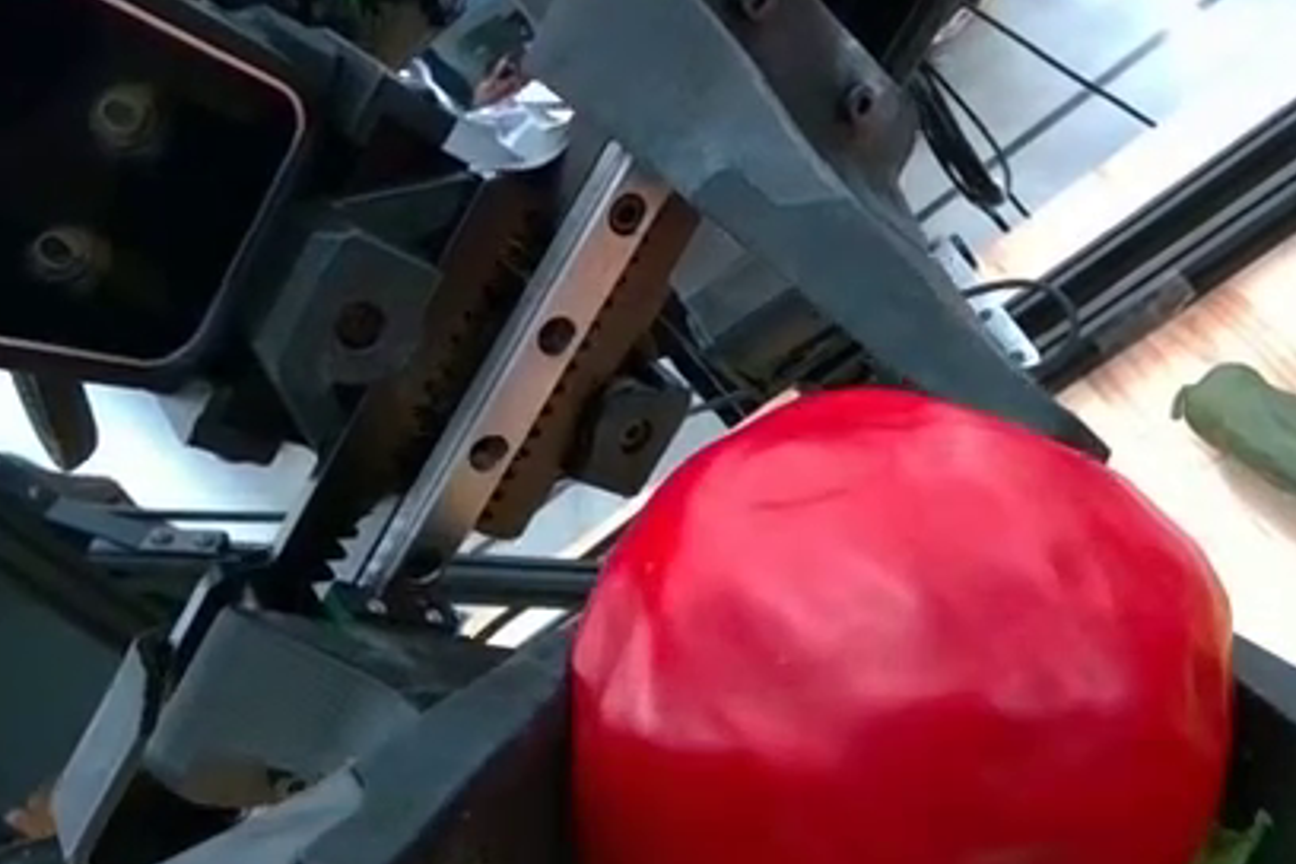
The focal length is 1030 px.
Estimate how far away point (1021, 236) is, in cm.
64.2
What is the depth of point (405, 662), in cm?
13.7
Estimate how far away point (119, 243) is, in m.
0.125
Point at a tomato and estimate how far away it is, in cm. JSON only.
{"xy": [906, 687], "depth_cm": 7.6}
